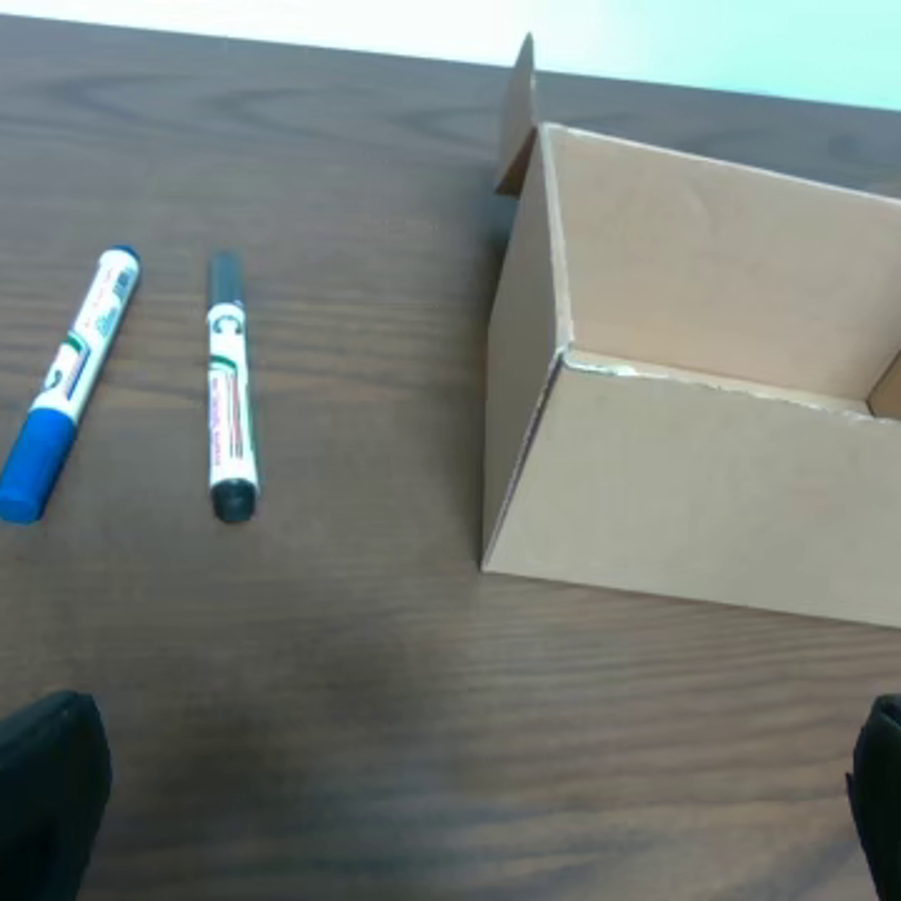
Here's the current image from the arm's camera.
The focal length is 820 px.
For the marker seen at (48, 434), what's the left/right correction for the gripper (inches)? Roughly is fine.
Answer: 5 inches left
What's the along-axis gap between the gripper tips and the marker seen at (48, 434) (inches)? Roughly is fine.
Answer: 7 inches
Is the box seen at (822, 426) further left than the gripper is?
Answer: no
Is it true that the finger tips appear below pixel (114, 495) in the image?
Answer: yes
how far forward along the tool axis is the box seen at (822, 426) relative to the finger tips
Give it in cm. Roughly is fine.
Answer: 13 centimetres
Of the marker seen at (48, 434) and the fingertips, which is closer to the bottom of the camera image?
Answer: the fingertips
